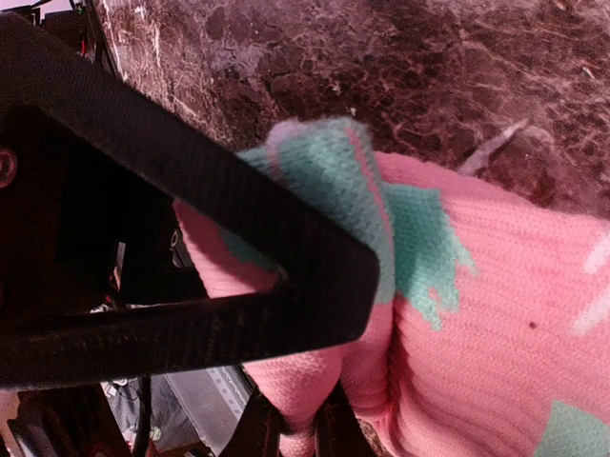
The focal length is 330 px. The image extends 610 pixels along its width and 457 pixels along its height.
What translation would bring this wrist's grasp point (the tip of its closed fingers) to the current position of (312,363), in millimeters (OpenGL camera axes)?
(3, 24, 30)

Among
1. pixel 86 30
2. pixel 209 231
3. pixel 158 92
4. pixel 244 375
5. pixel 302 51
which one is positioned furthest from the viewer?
pixel 86 30

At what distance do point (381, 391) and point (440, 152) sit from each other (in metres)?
0.069

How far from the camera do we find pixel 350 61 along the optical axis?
3.21 inches

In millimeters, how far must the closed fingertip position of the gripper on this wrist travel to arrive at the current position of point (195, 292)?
47

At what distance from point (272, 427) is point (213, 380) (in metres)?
0.249

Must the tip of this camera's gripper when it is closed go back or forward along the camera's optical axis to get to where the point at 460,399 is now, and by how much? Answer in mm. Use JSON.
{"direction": "back", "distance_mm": 27}

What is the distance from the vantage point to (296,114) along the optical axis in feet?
0.341

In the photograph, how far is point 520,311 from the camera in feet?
0.178

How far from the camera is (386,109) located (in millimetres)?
79

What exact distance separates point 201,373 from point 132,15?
1.136 ft

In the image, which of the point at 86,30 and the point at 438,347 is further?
the point at 86,30

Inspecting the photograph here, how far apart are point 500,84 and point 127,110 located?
70 mm

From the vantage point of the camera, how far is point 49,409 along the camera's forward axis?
6.5 centimetres

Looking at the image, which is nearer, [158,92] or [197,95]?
[197,95]

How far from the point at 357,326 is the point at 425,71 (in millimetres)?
59

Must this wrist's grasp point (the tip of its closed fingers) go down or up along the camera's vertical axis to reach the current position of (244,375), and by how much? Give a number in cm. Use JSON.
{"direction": "down", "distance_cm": 5.8}

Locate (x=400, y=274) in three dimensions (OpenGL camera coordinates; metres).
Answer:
(0.024, -0.010, -0.071)

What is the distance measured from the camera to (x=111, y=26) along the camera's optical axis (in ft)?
0.826

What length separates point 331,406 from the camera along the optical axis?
0.228 feet

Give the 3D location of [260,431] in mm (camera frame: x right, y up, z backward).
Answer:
(-8, -43, -60)

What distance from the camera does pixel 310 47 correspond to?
9.0 cm

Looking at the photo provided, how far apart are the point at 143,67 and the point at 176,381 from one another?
487mm

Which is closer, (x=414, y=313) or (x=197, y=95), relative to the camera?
(x=414, y=313)

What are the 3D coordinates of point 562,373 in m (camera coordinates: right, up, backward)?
(0.057, -0.031, -0.049)

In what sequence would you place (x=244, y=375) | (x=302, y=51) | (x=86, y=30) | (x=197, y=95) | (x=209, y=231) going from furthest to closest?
(x=86, y=30) → (x=244, y=375) → (x=197, y=95) → (x=302, y=51) → (x=209, y=231)

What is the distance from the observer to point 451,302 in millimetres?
64
